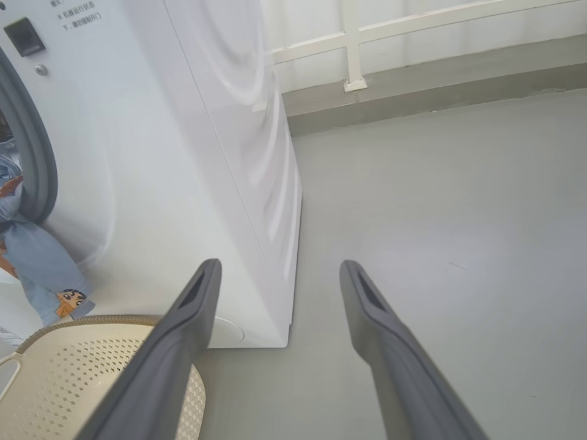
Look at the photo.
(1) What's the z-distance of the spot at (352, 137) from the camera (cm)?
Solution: 97.1 centimetres.
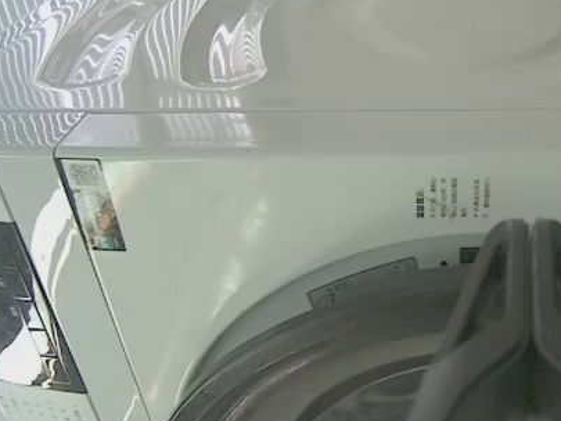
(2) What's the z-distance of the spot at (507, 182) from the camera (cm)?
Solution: 39.2 centimetres.
